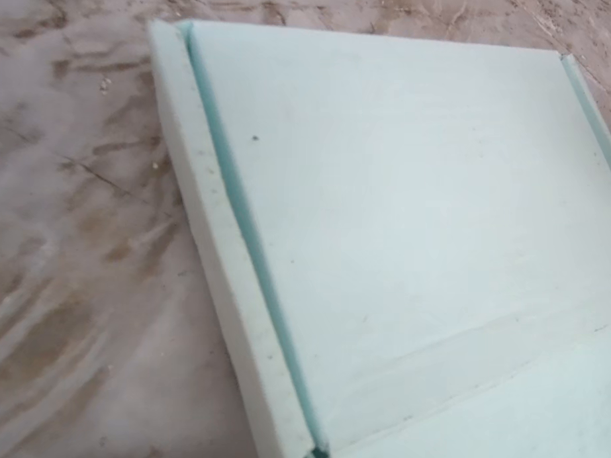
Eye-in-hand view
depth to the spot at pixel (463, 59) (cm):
15.6
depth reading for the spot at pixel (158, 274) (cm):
13.8
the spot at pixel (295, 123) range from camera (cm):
12.3
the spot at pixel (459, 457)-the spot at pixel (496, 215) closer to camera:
spot at pixel (459, 457)
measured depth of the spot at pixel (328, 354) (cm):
9.9
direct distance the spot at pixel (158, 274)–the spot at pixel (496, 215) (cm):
10.1
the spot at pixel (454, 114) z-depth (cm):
14.4
